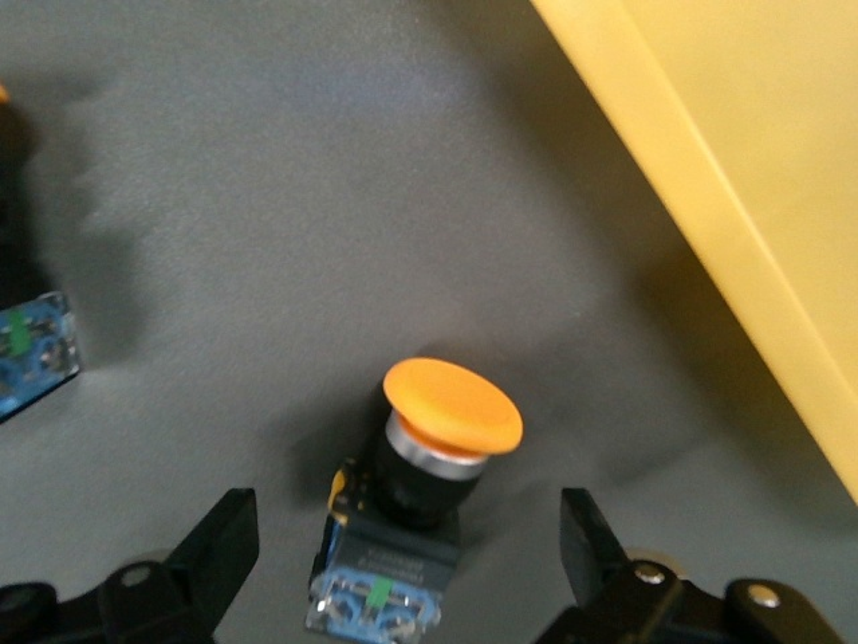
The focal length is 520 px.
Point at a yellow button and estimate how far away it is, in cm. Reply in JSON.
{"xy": [453, 409], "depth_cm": 13.6}
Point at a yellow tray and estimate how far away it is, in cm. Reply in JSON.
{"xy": [728, 97], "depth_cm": 14.0}
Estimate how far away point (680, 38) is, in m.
0.134
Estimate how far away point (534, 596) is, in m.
0.181
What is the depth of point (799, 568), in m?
0.187
